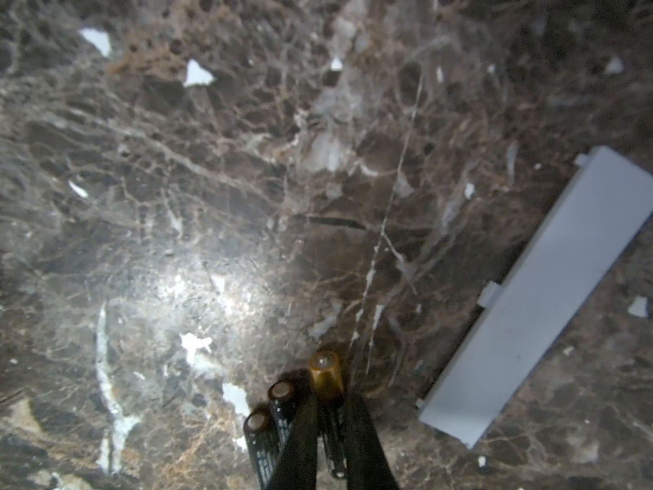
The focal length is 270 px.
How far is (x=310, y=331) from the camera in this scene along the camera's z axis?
0.306 feet

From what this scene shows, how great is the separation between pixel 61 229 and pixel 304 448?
9.8cm

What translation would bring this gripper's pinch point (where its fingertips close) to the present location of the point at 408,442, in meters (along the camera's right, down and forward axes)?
(0.030, 0.017, 0.008)

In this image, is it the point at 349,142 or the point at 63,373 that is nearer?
the point at 349,142

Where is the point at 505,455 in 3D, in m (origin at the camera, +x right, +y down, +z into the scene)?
(0.068, 0.074, 0.101)

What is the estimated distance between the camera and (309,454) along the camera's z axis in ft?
0.222

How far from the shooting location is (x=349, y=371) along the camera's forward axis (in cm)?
9.6

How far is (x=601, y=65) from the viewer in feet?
0.238

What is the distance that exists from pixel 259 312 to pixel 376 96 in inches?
2.82

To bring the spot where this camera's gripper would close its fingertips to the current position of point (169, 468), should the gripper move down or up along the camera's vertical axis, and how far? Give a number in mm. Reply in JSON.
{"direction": "down", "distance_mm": 32}

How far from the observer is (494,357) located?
89 mm

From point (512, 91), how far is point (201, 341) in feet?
0.393

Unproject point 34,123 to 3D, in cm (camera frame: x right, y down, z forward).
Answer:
(-8.6, -3.3, 8.2)

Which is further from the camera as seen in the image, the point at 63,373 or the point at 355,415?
the point at 63,373

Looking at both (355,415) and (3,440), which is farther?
(3,440)

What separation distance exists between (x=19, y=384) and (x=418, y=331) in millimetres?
150

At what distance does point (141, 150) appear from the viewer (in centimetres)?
8.3

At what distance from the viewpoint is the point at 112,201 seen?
8.7cm

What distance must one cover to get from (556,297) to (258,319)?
95 millimetres

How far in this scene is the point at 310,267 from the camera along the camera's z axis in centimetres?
8.8

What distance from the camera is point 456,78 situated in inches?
2.95

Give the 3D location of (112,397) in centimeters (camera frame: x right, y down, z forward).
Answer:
(-8.1, 5.4, 10.3)

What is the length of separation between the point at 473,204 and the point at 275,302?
6.8 cm

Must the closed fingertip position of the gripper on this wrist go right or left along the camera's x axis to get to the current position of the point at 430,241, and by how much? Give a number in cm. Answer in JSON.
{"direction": "right", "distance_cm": 3.1}

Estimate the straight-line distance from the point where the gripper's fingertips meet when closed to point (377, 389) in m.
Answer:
0.018
